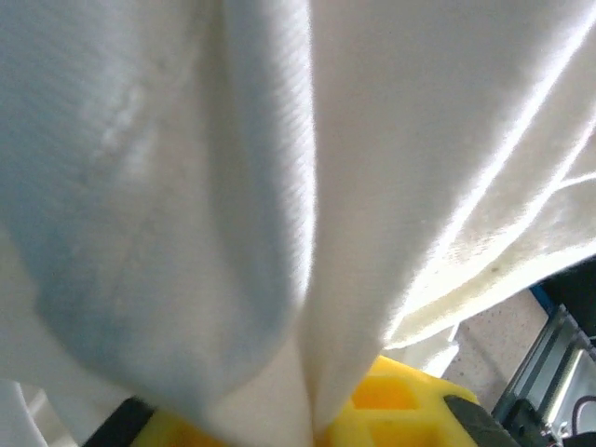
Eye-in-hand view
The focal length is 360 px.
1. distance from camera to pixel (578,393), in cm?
49.1
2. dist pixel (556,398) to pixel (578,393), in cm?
5.3
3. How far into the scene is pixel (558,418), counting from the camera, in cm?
45.0
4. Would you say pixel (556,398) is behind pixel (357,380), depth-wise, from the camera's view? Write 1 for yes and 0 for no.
1
